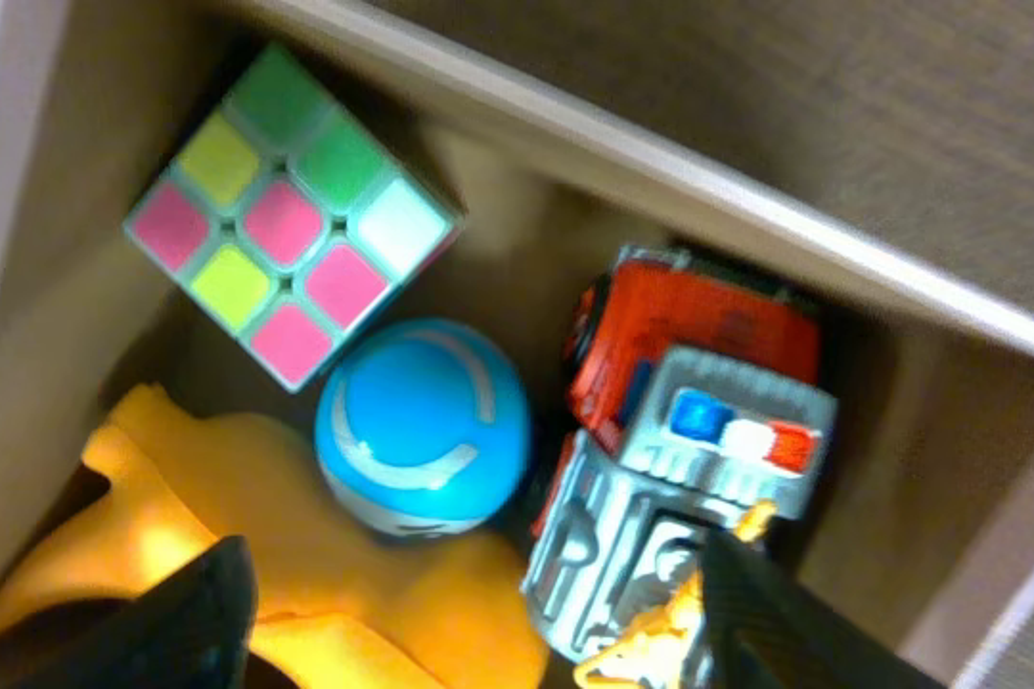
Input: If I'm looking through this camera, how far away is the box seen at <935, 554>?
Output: 11.3 cm
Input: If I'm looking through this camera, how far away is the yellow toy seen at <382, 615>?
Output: 15.7 cm
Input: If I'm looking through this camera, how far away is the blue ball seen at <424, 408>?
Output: 15.0 cm
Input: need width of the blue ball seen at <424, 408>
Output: 5.3 cm
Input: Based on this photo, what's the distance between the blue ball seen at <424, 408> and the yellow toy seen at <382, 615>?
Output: 5.5 cm
